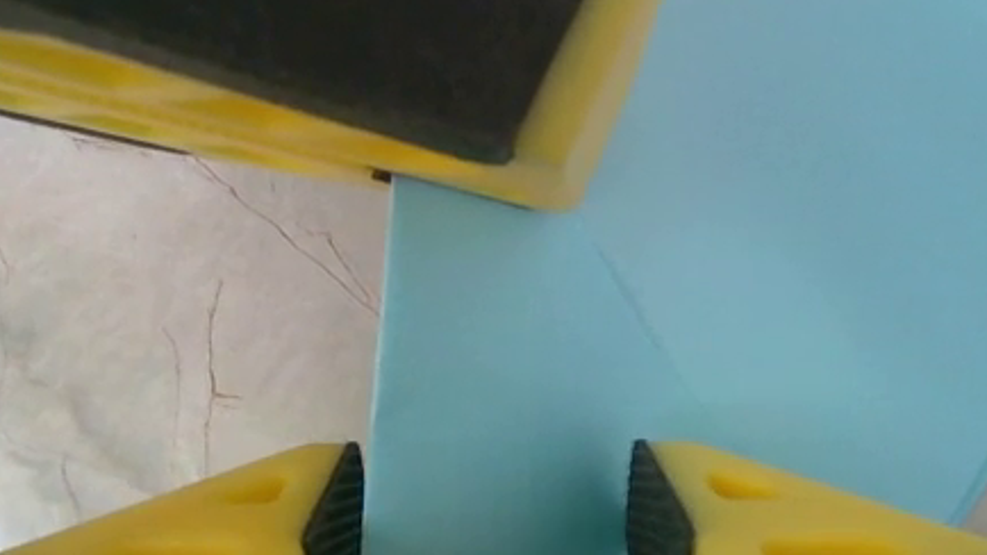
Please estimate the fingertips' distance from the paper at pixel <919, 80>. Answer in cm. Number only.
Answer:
9.0
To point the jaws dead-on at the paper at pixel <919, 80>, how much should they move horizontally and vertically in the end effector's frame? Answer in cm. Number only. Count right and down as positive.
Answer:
6.4, -2.3
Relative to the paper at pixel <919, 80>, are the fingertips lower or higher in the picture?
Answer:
lower
